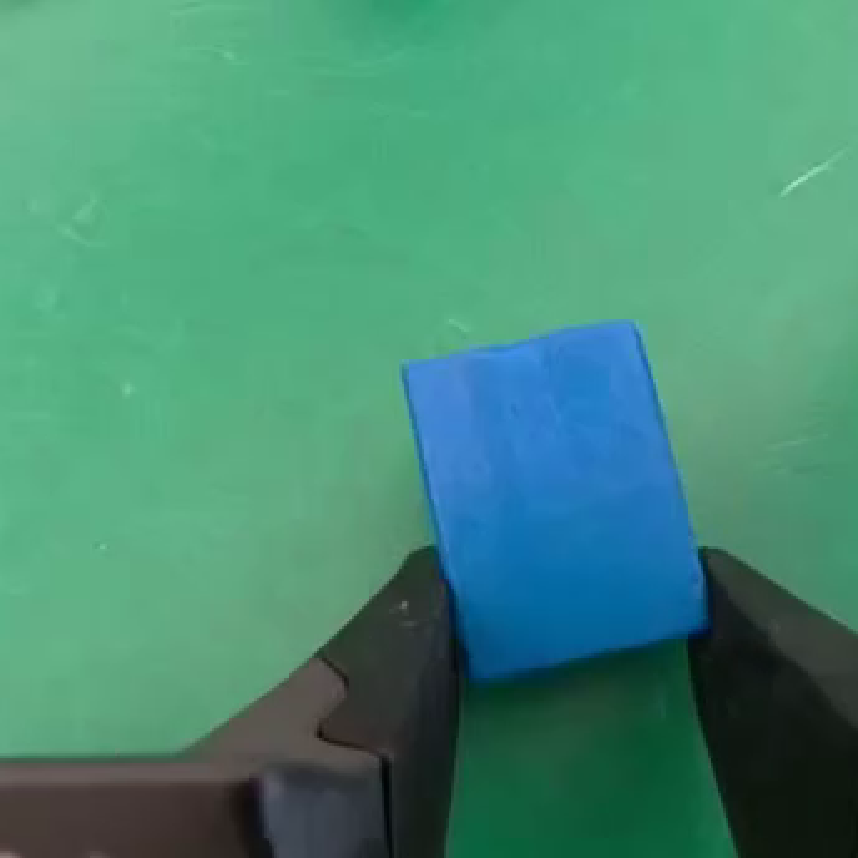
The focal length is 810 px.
Question: the depth at the blue block?
(A) 9 cm
(B) 18 cm
Answer: A

Question: Tell me the width of the blue block in the real world. Roughly is fine.
Answer: 3 cm

